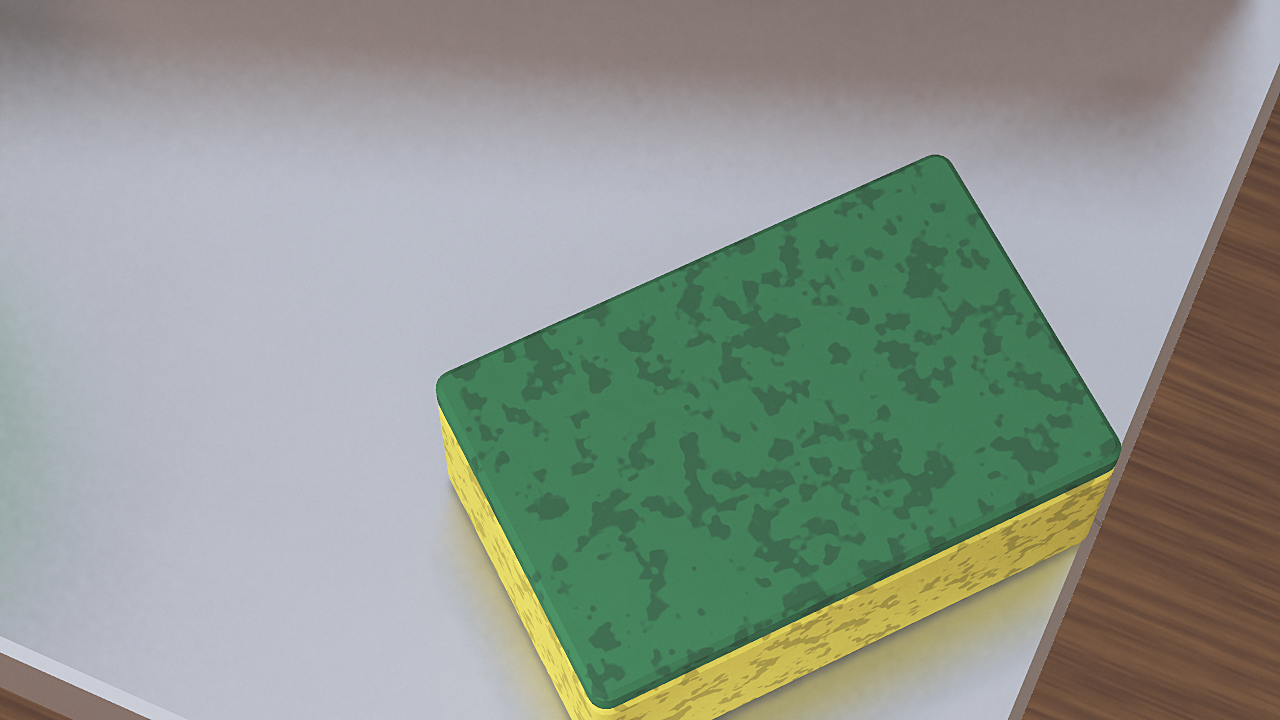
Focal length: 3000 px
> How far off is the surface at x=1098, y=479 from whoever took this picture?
Roughly 0.462m
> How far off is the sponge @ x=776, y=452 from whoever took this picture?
Roughly 0.456m
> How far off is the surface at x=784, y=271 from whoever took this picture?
Roughly 0.468m
